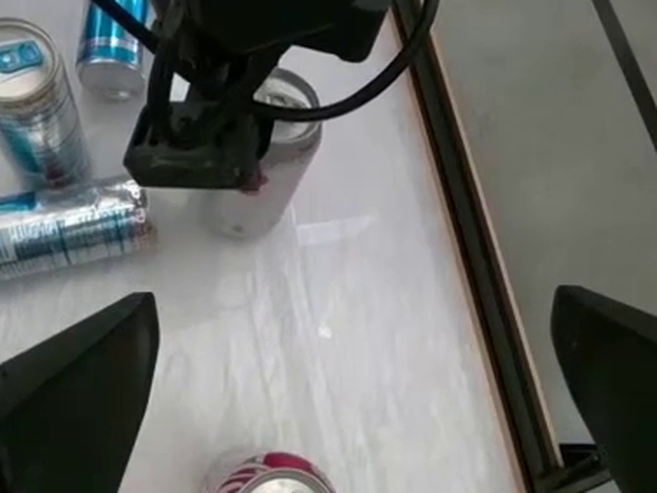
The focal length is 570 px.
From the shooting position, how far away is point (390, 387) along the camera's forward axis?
41.8 cm

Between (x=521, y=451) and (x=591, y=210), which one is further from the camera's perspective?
(x=591, y=210)

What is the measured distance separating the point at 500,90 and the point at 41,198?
137.6 centimetres

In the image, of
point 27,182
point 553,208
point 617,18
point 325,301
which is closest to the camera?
point 27,182

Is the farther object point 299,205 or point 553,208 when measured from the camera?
point 553,208

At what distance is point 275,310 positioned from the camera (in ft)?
1.35

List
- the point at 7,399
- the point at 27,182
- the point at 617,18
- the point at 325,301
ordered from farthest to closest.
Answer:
the point at 617,18
the point at 325,301
the point at 27,182
the point at 7,399

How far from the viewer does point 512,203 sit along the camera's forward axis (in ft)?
4.62

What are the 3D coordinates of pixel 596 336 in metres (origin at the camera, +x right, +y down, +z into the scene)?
(0.045, 0.015, 0.097)

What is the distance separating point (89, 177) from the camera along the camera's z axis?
1.323 feet

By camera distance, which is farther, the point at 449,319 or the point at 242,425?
the point at 449,319

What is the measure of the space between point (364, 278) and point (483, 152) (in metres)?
1.09

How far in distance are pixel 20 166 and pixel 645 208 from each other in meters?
1.54

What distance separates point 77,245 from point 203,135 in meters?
0.16

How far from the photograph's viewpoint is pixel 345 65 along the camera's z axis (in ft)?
1.61

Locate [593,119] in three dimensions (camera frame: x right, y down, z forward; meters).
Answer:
(0.718, -0.345, 1.554)

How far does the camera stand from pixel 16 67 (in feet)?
0.92

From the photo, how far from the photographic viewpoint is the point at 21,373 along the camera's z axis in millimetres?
69

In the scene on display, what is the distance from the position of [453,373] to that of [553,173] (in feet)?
3.84

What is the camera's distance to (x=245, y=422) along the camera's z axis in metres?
0.39

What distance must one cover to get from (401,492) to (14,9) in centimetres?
46.7

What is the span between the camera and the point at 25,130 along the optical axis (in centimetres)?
30.3

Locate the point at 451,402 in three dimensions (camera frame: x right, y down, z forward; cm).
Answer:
(9.1, 11.5, 42.6)
